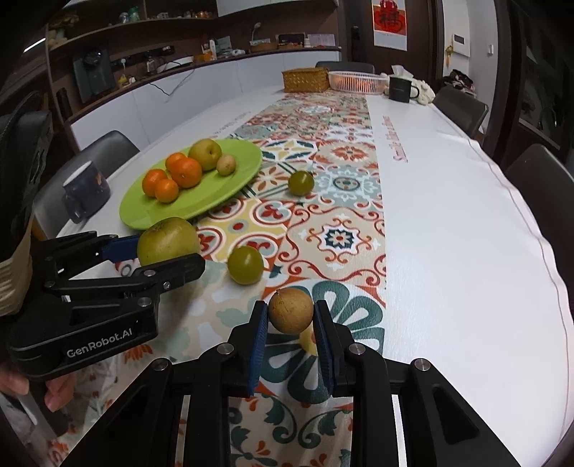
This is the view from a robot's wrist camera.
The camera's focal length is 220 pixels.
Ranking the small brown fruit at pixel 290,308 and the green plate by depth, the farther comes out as the green plate.
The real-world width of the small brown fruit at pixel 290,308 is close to 2.3 centimetres.
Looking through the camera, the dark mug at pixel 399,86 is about 56.6 centimetres away.
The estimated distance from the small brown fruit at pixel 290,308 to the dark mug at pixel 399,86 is 85.5 centimetres.
